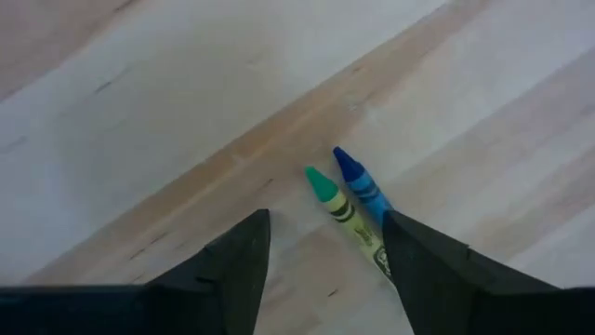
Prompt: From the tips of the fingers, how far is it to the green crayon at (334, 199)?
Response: 0.009 m

